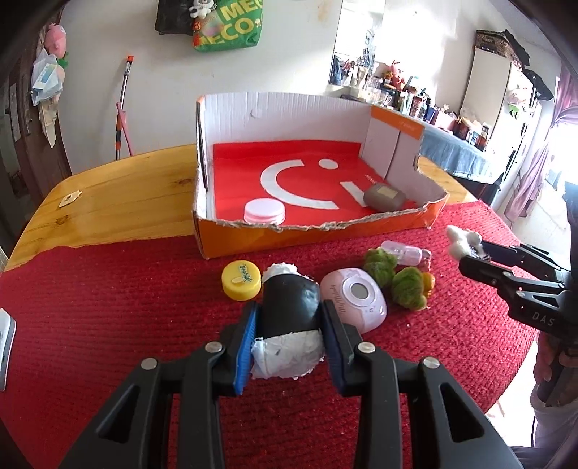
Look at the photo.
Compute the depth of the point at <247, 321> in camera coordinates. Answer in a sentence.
Along the camera's viewing axis, the point at <247, 321> is 3.7 inches out.
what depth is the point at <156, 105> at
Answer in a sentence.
Relative to the camera, the point at <156, 105> sits at a depth of 34.4 inches.
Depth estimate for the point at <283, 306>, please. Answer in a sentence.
Looking through the camera, the point at <283, 306> is about 4.3 inches away.
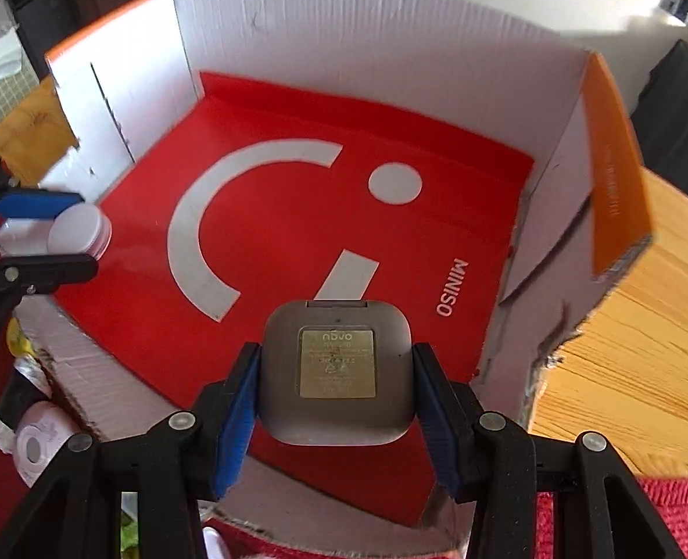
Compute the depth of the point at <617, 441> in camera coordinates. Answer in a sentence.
Along the camera's viewing axis, the point at <617, 441> is 5.3 inches out.
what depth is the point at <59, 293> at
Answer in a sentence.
Relative to the camera, the point at <59, 293> sits at a depth of 6.6 inches.
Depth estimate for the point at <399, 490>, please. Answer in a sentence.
Looking through the camera, the point at <399, 490> is about 5.1 inches away.
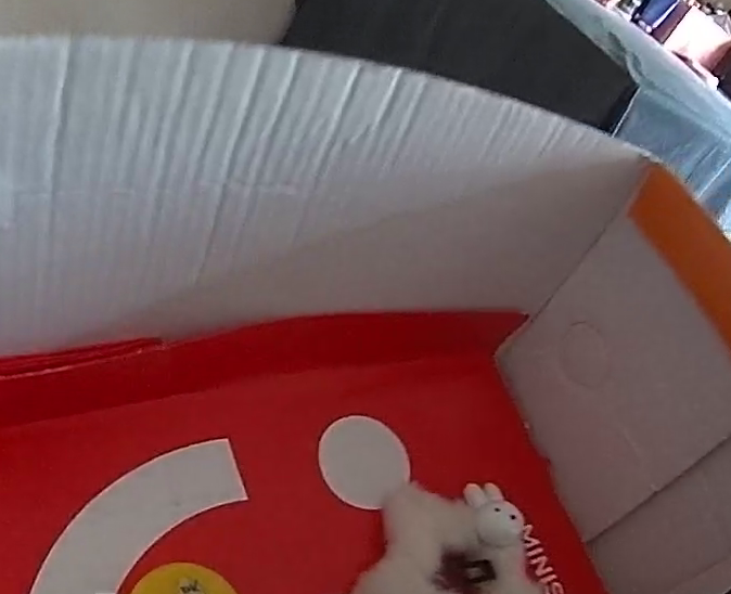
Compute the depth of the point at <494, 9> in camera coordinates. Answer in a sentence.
Along the camera's viewing axis, the point at <494, 9> is 32.6 inches out.
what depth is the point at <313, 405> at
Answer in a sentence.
Relative to the camera, the point at <313, 405> sits at a depth of 8.3 inches.
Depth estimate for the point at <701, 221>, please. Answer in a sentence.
Looking through the camera, the point at <701, 221> is about 7.7 inches away.
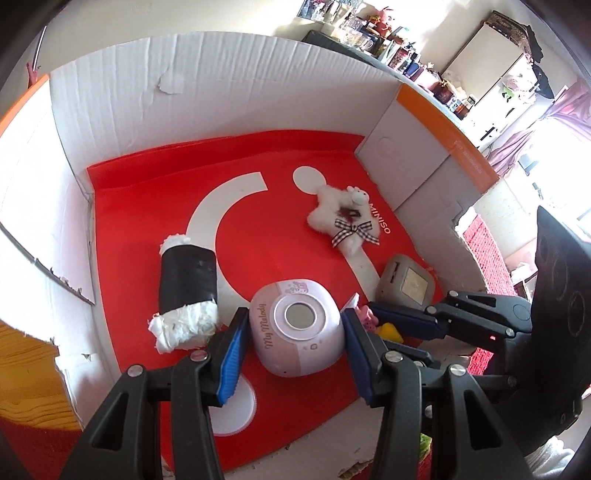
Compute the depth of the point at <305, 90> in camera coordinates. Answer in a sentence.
Along the camera's viewing axis, the point at <305, 90> is 5.6 inches out.
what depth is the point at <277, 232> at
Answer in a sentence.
Relative to the camera, the point at <277, 232> sits at a depth of 6.3 inches.
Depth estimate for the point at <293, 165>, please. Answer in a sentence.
Looking through the camera, the point at <293, 165> is about 7.6 inches away.
